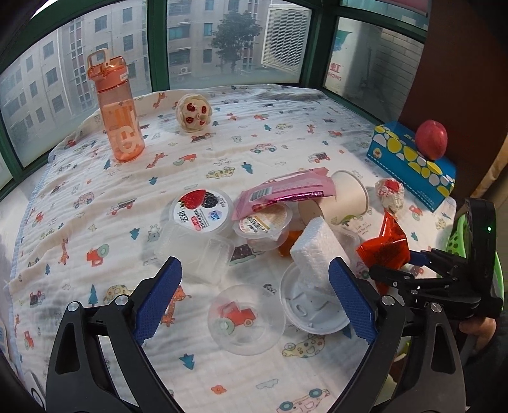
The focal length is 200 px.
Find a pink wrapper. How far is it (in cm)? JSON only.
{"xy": [307, 184], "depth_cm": 22.3}
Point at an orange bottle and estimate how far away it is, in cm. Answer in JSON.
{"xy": [120, 122], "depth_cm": 27.7}
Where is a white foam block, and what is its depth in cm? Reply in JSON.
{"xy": [316, 247], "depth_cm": 16.8}
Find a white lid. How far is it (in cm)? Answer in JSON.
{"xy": [311, 311], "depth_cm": 18.9}
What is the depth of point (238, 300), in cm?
19.7
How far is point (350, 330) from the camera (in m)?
0.170
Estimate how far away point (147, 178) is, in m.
0.307
